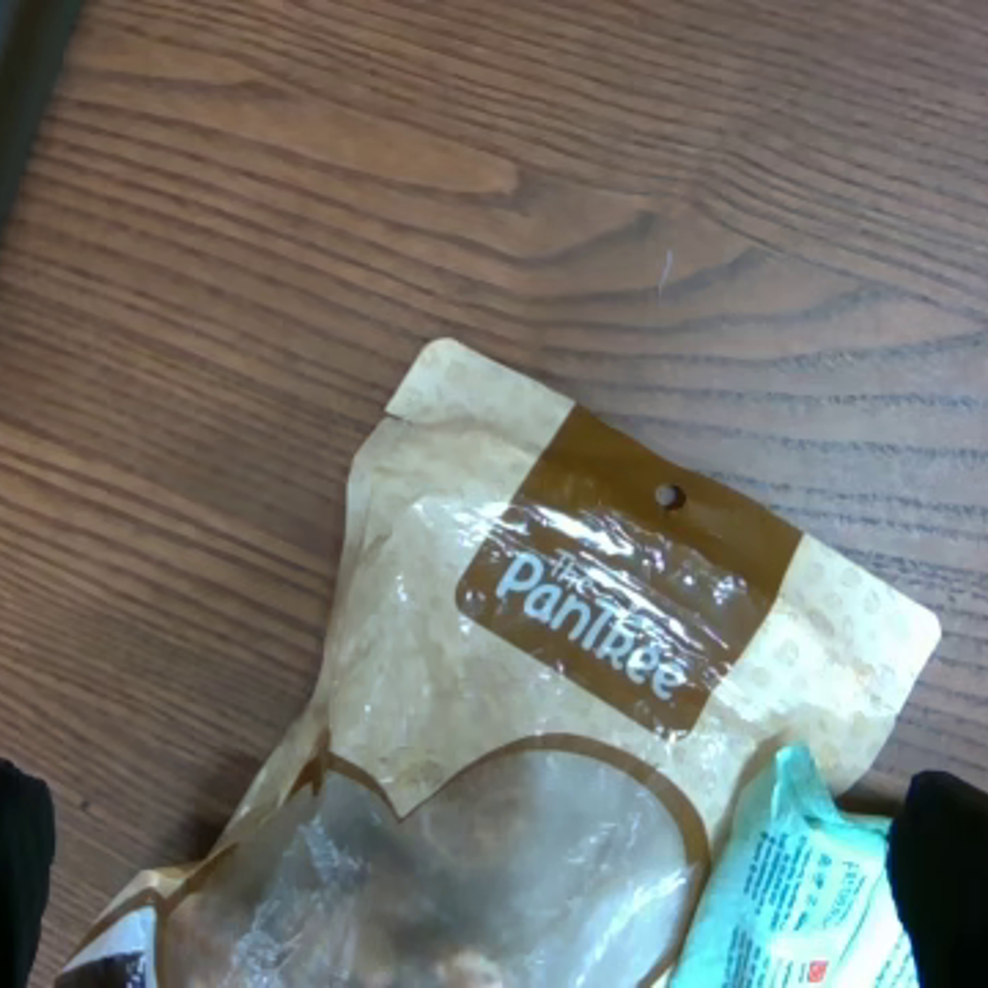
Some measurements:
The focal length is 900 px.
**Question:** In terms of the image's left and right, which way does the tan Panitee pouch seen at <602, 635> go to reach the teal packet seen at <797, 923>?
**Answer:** right

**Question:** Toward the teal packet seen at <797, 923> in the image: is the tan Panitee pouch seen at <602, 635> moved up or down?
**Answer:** down

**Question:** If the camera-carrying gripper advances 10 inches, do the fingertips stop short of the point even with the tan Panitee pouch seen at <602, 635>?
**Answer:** no

